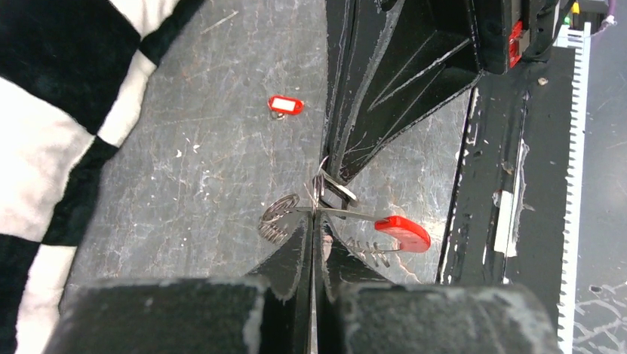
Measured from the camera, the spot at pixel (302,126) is 42.9 centimetres away.
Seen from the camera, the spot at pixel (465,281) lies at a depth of 33.7 centimetres.
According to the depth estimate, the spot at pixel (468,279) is 33.8 centimetres from the camera.
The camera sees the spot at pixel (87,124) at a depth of 40.0 centimetres.
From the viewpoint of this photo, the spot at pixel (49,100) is 35.8 centimetres away.
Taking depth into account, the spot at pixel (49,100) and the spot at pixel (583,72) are 63.2 centimetres apart.
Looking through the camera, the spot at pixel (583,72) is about 40.0 centimetres away.
